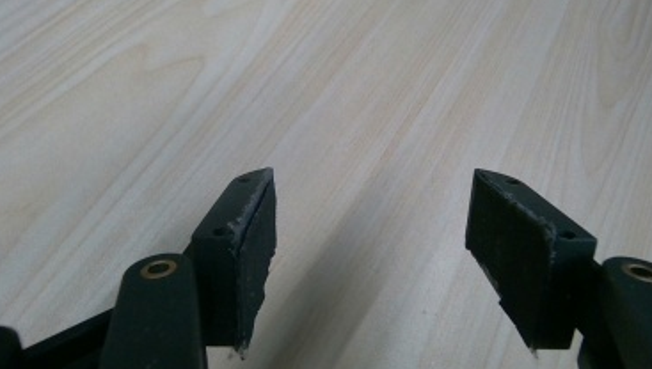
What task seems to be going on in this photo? No clear task is visible; the open gripper is over a bare surface with nothing in its grasp.
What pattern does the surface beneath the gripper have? Pale wood grain
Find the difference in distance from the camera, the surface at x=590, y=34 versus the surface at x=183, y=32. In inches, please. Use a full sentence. Seen from the camera, the surface at x=590, y=34 lies further off than the surface at x=183, y=32 by about 1.7 inches.
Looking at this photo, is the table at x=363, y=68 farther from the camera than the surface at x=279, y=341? Yes.
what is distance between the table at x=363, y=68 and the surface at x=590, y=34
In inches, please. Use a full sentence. The surface at x=590, y=34 lies at a distance from the table at x=363, y=68 of about 5.5 inches.
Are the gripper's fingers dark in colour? Yes, they are black.
